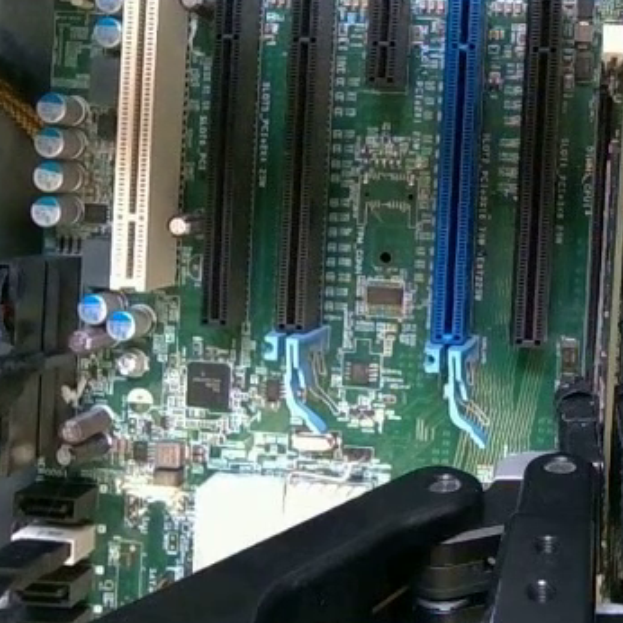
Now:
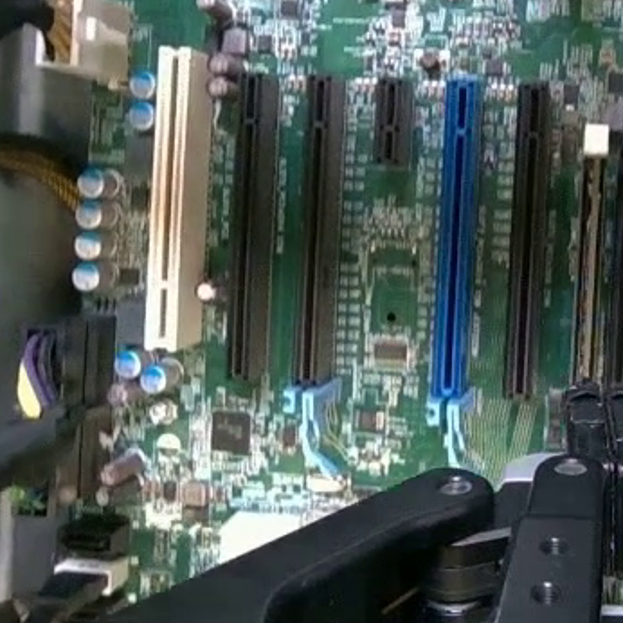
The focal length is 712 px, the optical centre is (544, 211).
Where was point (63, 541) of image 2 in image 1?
[21, 505]
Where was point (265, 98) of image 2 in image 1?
[245, 10]
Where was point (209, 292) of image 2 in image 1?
[182, 227]
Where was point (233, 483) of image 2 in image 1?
[210, 442]
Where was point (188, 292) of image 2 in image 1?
[159, 228]
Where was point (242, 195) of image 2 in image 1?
[219, 120]
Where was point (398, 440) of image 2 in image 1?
[393, 394]
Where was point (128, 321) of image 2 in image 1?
[94, 261]
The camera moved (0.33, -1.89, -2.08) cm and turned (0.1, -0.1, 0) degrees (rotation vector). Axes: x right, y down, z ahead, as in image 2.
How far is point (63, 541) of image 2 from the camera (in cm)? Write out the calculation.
Same point in image 1: (21, 505)
Lens distortion: too large to triangulate
Depth ≈ 20.7 cm
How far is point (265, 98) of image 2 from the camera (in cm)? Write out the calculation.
Same point in image 1: (245, 10)
Lens distortion: small
Corrected for the turn = (245, 10) rotated by (-0.1, 0.1, 0) degrees = (247, 11)
Shift in y = 11 − 98 = -87 px
Pixels from centre = 11 − 211 = -200 px
Depth = (focal length × move down − pixels from centre × move ahead) / shift = (712 × (-1.89) − (-200) × (-2.08)) / (-87) = (-1345.68 − 416) / (-87) = -1761.68 / (-87) = 20.2 cm
